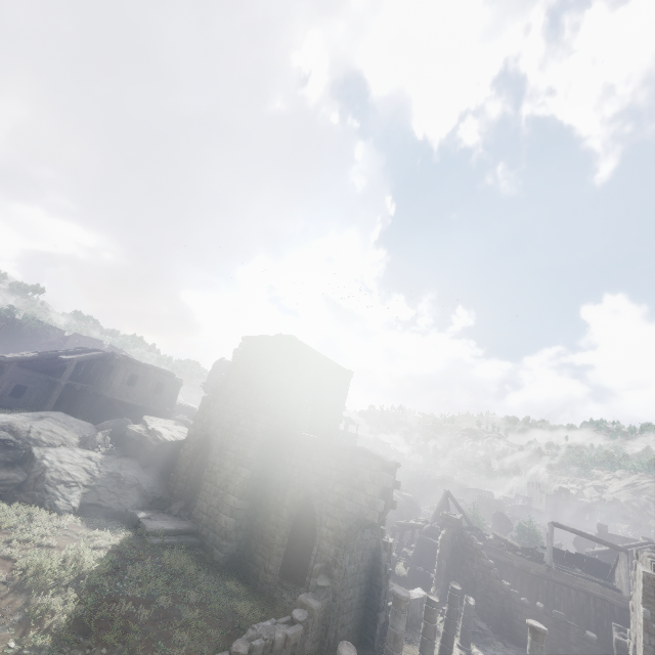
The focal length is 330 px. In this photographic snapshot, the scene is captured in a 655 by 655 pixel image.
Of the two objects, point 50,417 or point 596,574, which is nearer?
point 50,417

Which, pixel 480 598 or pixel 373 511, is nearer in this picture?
pixel 373 511

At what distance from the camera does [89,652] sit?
7.66m

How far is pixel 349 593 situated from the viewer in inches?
499

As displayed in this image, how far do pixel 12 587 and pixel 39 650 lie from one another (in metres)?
1.86

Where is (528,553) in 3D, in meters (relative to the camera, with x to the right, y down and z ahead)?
(17.13, 19.22, 27.89)

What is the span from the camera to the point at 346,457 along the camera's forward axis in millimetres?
13531

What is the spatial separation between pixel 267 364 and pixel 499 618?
71.5ft

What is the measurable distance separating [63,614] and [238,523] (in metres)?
6.96

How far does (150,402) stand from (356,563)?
20930mm

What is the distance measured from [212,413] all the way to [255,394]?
337 centimetres

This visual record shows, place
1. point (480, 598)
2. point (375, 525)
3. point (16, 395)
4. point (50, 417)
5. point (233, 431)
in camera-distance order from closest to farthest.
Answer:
point (375, 525), point (233, 431), point (50, 417), point (480, 598), point (16, 395)

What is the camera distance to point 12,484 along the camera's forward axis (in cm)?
1314

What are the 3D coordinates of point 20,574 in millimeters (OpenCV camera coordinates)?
(-8080, 6515, 8633)

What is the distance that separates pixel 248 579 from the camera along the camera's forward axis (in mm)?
13805

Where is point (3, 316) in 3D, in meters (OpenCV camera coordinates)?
(-54.71, -1.81, 55.31)

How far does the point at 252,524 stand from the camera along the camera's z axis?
14.9 m

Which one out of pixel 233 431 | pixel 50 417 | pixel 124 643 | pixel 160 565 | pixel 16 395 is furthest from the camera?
pixel 16 395

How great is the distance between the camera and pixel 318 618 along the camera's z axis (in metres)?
11.1

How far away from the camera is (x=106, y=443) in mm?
18828

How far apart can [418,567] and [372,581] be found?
16.9 meters

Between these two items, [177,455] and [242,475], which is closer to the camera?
[242,475]

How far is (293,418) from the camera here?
17031mm
